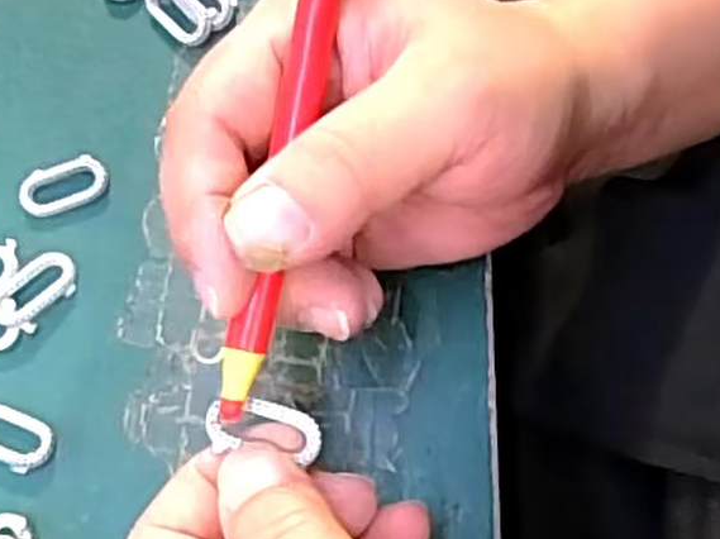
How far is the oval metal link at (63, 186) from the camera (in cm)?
27.3
